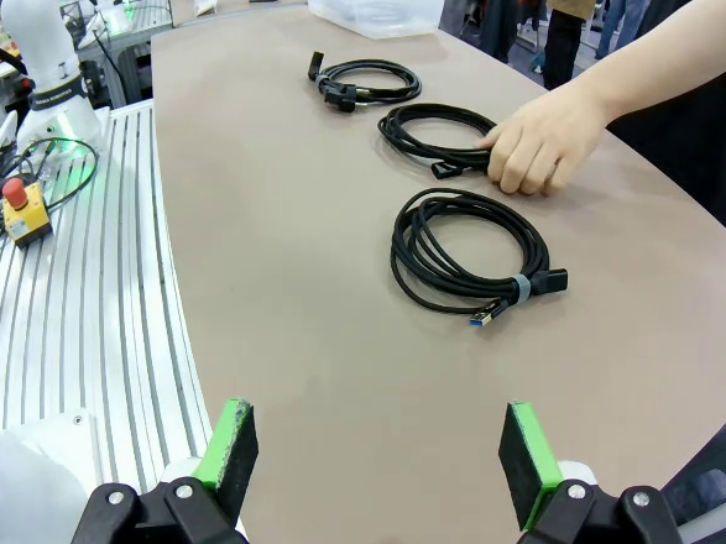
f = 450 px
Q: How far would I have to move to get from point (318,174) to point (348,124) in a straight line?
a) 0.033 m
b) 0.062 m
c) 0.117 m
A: c
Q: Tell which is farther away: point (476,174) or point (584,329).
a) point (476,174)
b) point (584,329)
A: a
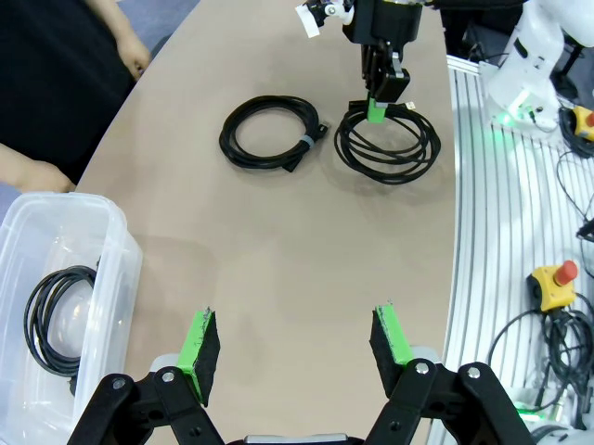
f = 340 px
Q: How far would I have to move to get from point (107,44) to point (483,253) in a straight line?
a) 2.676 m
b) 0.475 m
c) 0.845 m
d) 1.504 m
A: c
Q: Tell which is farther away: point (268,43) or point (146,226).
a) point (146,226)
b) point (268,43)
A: b
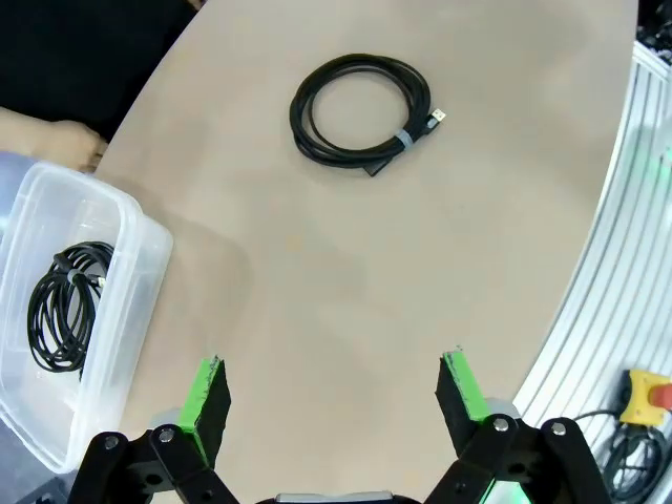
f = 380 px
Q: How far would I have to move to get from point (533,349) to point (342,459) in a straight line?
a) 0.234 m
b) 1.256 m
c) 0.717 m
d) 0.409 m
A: a
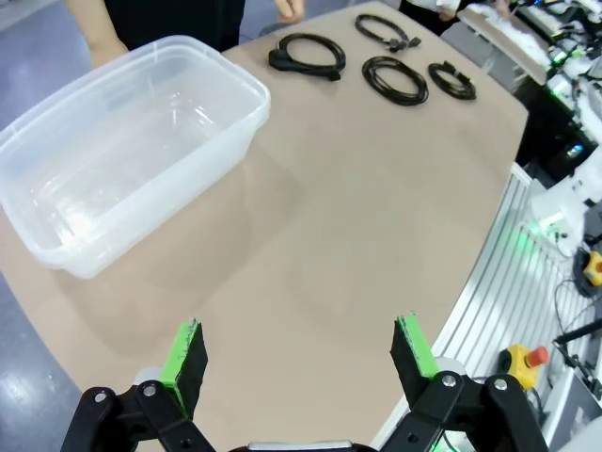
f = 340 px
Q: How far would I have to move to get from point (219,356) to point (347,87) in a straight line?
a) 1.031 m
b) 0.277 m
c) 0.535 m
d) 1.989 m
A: c
